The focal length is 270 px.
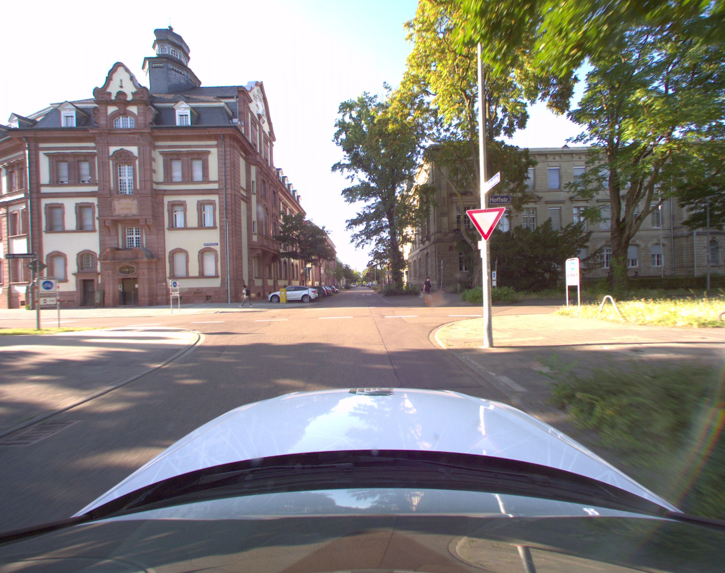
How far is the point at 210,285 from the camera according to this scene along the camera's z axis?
79.3 feet

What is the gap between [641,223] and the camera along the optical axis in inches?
754

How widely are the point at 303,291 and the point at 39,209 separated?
23974 millimetres

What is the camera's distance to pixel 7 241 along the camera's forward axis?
2596 cm

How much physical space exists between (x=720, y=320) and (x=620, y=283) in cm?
1526

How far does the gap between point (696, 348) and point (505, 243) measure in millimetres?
19109

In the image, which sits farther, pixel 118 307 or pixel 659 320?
pixel 118 307

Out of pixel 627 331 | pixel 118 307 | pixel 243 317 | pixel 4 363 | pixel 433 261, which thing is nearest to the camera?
pixel 4 363

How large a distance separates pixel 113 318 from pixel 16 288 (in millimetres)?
20731

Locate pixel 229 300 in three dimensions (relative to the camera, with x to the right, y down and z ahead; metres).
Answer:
(-11.98, 1.34, 23.56)

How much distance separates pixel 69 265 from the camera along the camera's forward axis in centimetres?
2398

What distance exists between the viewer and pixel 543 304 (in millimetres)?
16959

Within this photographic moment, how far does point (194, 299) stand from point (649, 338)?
2819cm

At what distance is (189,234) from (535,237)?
2945 cm

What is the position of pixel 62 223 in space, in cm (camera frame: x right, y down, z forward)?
(-2694, -530, 2397)

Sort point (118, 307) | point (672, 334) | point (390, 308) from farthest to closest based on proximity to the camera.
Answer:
point (118, 307)
point (390, 308)
point (672, 334)

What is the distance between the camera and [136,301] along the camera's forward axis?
23.8 metres

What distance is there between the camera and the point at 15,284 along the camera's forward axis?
25.7 m

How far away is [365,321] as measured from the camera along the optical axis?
1108cm

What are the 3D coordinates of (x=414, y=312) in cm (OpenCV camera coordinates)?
(247, 140, 1412)

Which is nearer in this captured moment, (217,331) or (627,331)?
(627,331)

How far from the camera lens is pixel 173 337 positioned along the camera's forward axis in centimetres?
879

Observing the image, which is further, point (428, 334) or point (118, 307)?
point (118, 307)
